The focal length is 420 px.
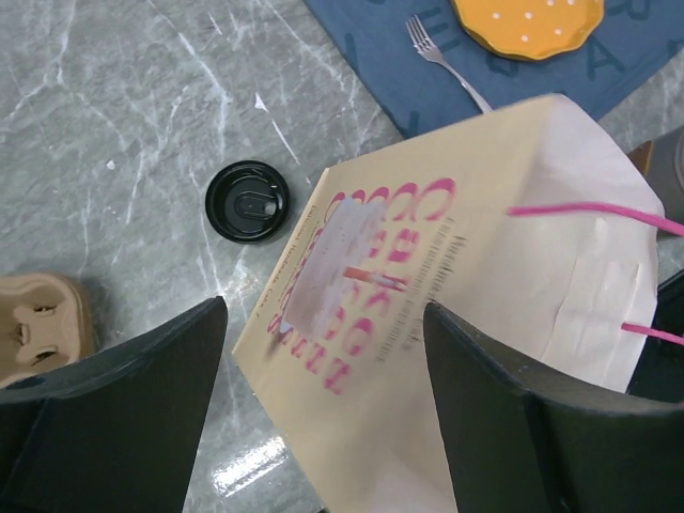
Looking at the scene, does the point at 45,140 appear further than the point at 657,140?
Yes

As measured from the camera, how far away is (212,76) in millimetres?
475

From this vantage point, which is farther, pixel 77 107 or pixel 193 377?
pixel 77 107

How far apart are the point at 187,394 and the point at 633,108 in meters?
0.61

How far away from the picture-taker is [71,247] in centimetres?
44.1

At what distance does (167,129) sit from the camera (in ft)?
1.52

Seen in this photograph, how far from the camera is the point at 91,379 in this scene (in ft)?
0.25

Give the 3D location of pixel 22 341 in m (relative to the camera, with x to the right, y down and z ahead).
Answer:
(-0.312, 0.081, 0.406)

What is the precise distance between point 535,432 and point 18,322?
1.607 feet

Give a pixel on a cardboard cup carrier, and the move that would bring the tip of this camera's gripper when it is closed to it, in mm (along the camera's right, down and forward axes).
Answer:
[32, 332], offset (-298, 55, 259)

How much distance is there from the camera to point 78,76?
46.3cm

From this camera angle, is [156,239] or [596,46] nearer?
[156,239]

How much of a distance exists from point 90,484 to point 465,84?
1.705 ft

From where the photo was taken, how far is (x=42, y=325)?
409mm

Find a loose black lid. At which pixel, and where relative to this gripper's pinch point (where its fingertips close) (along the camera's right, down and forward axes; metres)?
(247, 200), offset (-0.095, -0.081, 0.305)

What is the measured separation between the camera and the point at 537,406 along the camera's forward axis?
6.5cm

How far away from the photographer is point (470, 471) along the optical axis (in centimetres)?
9.6

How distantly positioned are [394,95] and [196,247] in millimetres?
282

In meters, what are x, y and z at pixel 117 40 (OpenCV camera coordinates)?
(-0.255, -0.250, 0.471)
